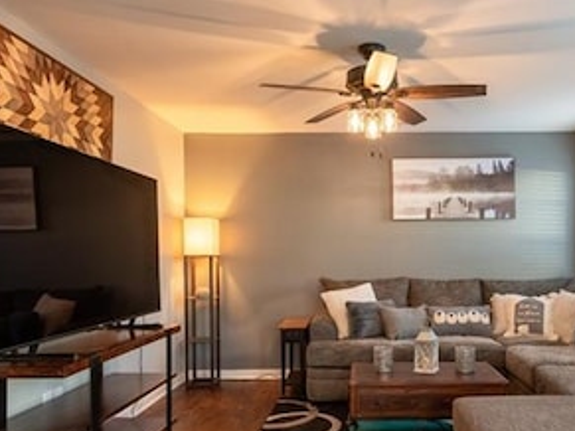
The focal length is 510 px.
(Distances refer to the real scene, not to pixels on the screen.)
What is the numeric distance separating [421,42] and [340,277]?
8.77 ft

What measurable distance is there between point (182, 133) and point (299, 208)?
1325mm

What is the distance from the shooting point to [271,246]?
5091 mm

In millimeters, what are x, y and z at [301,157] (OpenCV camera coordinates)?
(176, -554, 5102)

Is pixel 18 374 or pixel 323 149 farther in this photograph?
pixel 323 149

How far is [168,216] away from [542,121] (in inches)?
138

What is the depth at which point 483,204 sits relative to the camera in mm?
4804

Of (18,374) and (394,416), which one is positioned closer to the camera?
(18,374)

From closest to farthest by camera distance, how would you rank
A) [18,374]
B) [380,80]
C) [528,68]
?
[18,374] → [380,80] → [528,68]

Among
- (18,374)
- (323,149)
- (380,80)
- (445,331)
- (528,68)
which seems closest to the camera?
(18,374)

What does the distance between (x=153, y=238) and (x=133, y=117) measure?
112 centimetres

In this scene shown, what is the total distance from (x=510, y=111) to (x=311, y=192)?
1981 millimetres

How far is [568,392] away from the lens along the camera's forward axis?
8.30 feet

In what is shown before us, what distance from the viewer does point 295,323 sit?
4424 millimetres

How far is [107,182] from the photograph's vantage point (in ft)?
9.82

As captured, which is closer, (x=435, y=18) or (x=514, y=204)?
(x=435, y=18)

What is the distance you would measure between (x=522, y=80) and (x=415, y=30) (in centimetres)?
117

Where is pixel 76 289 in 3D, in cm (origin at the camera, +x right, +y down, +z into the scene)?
(-100, 38, 266)

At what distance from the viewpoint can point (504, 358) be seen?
11.8 feet

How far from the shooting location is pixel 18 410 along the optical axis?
2685mm

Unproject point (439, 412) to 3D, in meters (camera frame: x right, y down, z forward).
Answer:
(0.86, 1.10, 2.67)

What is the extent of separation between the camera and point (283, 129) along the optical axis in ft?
16.4

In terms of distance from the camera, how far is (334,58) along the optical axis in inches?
122
